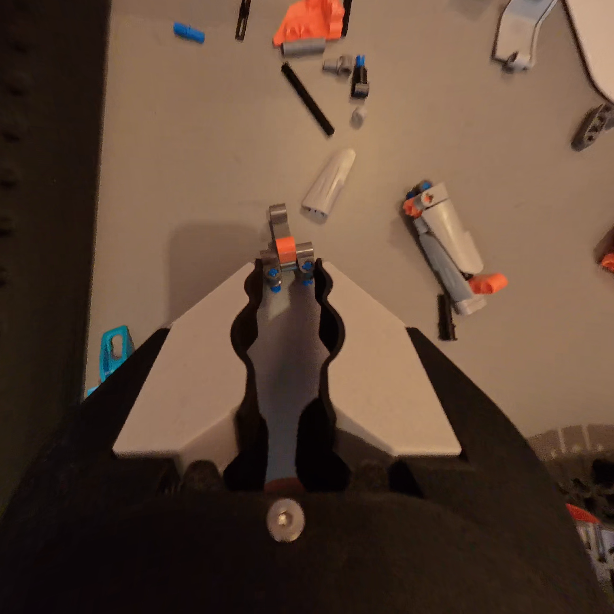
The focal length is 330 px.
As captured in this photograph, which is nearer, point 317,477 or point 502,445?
point 502,445

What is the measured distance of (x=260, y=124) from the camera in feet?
0.564

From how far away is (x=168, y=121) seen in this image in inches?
6.47

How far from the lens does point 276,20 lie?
0.586 feet

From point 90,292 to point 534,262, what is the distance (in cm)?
23.2

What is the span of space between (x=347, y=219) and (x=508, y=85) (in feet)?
0.430

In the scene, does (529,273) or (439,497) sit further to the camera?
(529,273)

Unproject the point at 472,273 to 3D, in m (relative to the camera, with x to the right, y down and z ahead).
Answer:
(0.079, -0.017, 0.161)

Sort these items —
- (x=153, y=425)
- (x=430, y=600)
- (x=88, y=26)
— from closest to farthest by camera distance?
(x=430, y=600)
(x=153, y=425)
(x=88, y=26)

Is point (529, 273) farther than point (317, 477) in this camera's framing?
Yes

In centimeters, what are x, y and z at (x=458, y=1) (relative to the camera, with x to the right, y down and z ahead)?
(9.1, -18.6, 19.6)

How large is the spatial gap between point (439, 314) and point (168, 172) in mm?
159

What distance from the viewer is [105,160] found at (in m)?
0.158

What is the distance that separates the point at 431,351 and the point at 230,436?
0.055 m

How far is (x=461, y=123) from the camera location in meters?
0.189

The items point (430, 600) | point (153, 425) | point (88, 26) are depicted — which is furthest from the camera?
point (88, 26)

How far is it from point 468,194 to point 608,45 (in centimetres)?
13.6

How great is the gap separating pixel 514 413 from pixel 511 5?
23.3cm

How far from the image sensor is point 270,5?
0.179 m

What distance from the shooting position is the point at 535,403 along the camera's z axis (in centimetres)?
17.8

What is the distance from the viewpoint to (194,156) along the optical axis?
0.541ft

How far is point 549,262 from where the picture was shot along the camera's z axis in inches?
7.38

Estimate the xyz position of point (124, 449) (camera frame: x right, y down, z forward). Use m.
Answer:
(-0.035, 0.027, 0.062)
